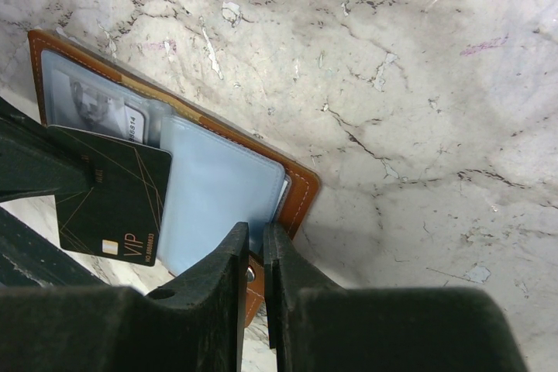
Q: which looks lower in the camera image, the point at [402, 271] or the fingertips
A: the point at [402, 271]
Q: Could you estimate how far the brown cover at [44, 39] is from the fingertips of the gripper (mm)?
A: 140
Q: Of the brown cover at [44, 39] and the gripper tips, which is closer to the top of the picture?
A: the brown cover at [44, 39]
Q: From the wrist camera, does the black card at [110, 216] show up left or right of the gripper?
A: left
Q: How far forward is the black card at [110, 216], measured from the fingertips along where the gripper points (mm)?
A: 21
